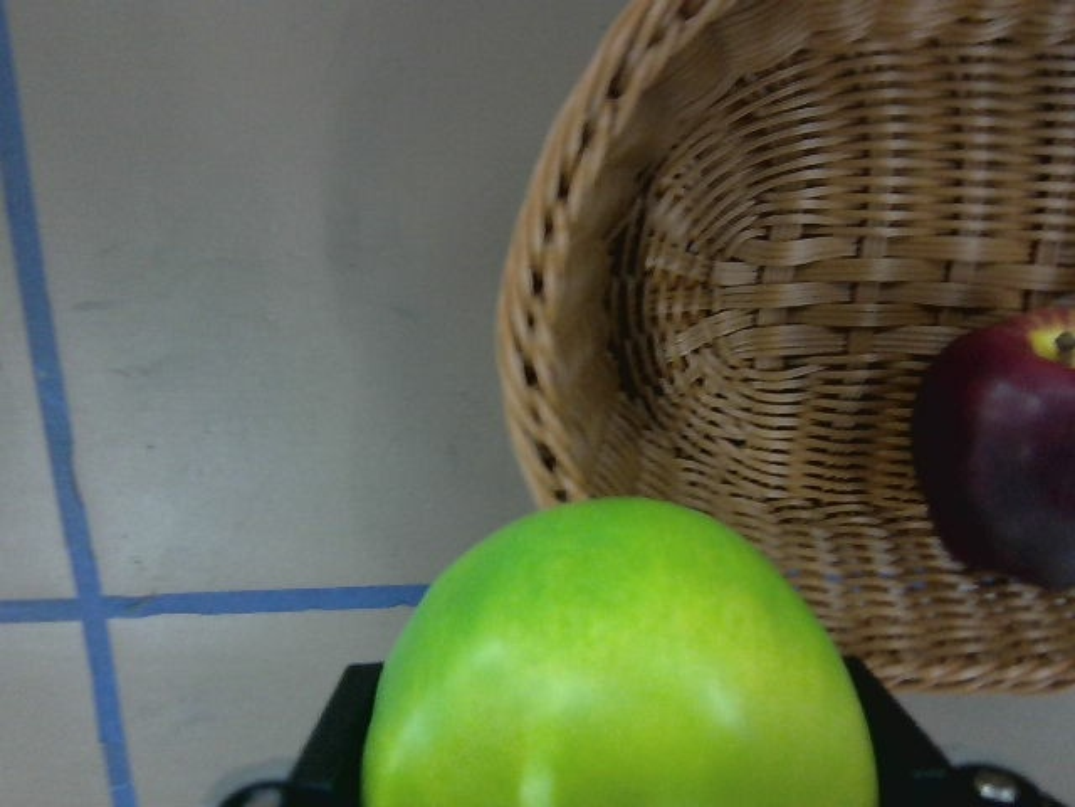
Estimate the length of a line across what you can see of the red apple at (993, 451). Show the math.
Real size ≈ 8.2 cm
Endpoints: (993, 327), (993, 570)
Size in pixels = 570 − 327 = 243 px
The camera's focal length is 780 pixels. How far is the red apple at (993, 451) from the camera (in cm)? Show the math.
Distance = focal length × real size ÷ size in pixels = 780 × 8.2 ÷ 243 = 26.3 cm
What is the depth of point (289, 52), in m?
0.258
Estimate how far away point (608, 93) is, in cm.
20.6
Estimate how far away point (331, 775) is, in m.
0.112
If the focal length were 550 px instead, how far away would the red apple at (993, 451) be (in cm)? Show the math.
Distance = focal length × real size ÷ size in pixels = 550 × 8.2 ÷ 243 = 18.6 cm
